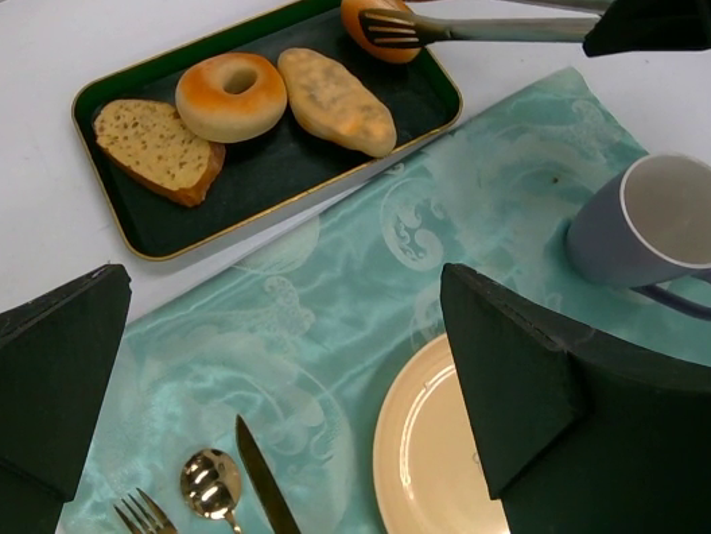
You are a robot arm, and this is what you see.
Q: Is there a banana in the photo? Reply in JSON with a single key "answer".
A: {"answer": "no"}
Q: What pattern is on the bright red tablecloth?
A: The cloth is teal, with swirls.
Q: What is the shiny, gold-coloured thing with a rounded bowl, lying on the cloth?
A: It is a spoon.
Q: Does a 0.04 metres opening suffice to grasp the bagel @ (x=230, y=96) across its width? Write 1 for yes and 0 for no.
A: 0
